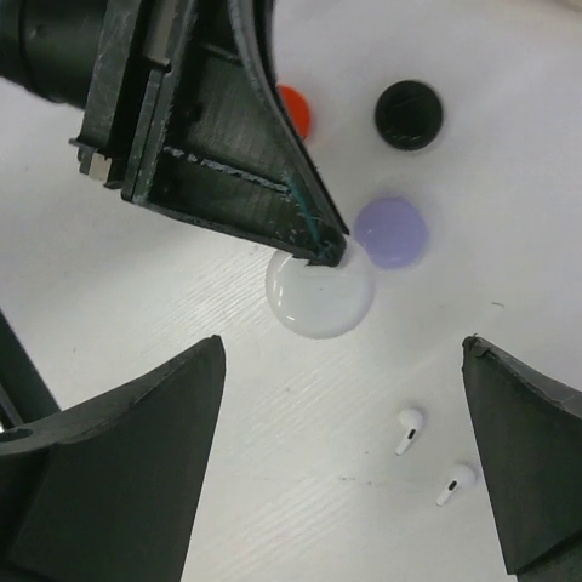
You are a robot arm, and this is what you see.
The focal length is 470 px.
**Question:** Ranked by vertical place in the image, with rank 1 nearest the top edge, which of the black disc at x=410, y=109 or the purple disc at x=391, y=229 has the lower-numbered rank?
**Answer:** the black disc

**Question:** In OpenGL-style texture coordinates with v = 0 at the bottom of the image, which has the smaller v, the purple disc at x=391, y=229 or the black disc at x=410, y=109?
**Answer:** the purple disc

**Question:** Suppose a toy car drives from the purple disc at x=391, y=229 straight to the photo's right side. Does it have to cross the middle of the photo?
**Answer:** no

